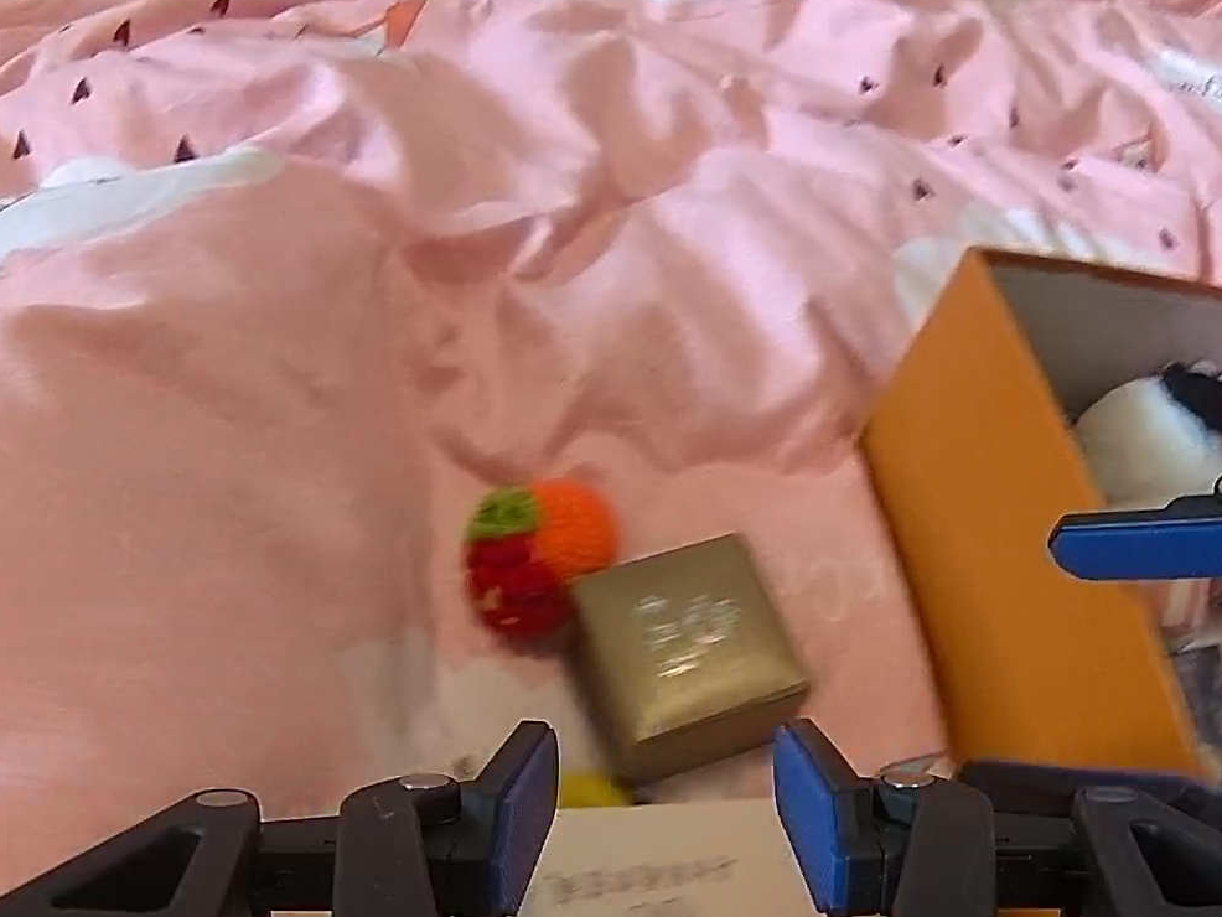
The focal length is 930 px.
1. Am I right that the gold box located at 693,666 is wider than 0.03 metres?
yep
